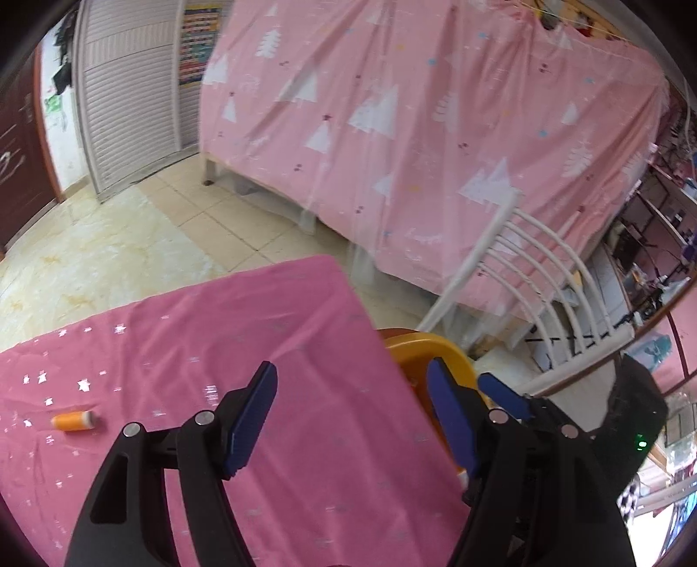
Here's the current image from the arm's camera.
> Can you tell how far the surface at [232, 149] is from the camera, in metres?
Roughly 1.185 m.
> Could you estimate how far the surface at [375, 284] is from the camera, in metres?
I'd estimate 1.223 m.
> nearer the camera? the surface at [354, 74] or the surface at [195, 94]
That would be the surface at [354, 74].
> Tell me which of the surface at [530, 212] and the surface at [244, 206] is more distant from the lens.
Looks like the surface at [244, 206].
